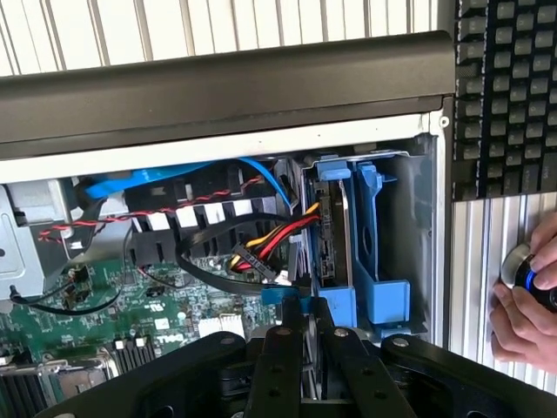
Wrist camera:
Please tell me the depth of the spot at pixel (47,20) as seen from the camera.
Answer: Around 30.2 centimeters
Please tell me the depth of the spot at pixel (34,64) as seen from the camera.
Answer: Around 30.9 centimeters
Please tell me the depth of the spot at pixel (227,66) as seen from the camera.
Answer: Around 15.7 centimeters
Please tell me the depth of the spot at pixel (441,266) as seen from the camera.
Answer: Around 19.0 centimeters
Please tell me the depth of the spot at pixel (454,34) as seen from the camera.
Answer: Around 30.0 centimeters
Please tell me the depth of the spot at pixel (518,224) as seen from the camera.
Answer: Around 37.3 centimeters
